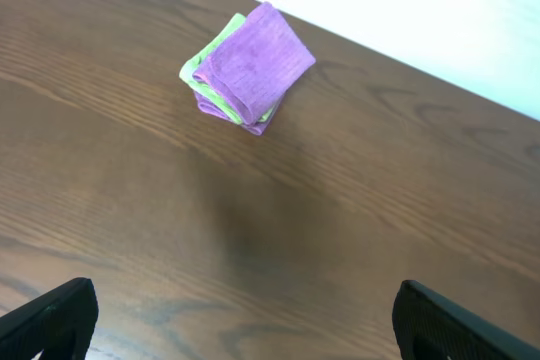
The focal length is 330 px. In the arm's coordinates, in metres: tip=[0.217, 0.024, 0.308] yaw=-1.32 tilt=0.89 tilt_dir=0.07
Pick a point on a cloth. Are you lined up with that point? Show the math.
Cloth: at (252, 68)
Spot straight below the gripper: (179, 314)
Gap right in the picture ≈ 0.065 m
Gap up in the picture ≈ 0.307 m
Picture right, in the arm's axes = (cos(yaw), sin(yaw)) = (cos(-1.32), sin(-1.32)) = (0.248, -0.969)
Picture up, in the arm's axes = (-sin(yaw), cos(yaw)) = (0.969, 0.248)
Move = gap right * picture right + gap up * picture up = 0.065 * (0.248, -0.969) + 0.307 * (0.969, 0.248) = (0.314, 0.013) m
Goal = tip + move = (0.217, 0.024) + (0.314, 0.013) = (0.531, 0.037) m
Distance to move = sqrt(0.314^2 + 0.013^2) = 0.314 m
Lined up (within 0.02 m)? 0.314 >= 0.02, so no
